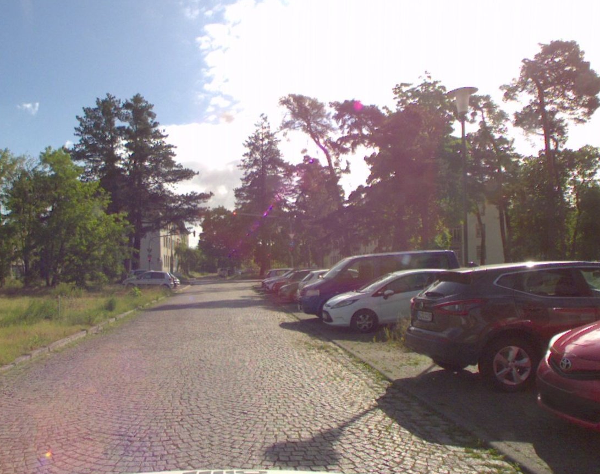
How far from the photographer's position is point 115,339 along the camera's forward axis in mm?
11937

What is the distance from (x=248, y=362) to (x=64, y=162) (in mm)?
30657

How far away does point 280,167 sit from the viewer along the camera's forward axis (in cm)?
8031

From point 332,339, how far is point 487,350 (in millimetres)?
5249

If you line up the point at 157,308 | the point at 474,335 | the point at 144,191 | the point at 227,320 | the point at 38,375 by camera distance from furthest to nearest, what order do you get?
the point at 144,191
the point at 157,308
the point at 227,320
the point at 38,375
the point at 474,335

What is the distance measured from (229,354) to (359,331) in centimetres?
480

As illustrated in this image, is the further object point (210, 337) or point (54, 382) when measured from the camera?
point (210, 337)

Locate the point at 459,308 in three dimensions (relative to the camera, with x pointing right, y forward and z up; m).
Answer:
(1.94, 7.10, -0.90)

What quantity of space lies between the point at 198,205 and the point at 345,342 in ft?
160

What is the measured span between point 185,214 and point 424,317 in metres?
48.7

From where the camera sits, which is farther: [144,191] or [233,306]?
[144,191]

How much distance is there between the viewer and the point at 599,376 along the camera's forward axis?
16.0 feet

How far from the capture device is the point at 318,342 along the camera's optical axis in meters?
11.8

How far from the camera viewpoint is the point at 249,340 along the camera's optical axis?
11.8 meters

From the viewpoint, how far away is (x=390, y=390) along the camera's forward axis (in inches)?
280

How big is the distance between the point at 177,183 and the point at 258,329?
50090mm

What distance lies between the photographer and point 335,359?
9.62m

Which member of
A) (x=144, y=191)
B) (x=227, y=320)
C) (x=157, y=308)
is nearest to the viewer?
(x=227, y=320)

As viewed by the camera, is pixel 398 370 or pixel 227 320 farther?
pixel 227 320

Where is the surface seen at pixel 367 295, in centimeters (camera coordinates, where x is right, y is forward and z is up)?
(153, 1349, -143)

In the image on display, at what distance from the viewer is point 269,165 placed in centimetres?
7998

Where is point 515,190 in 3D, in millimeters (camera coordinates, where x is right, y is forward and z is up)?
(26330, 73160, 5559)

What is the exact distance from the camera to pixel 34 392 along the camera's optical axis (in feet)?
21.1
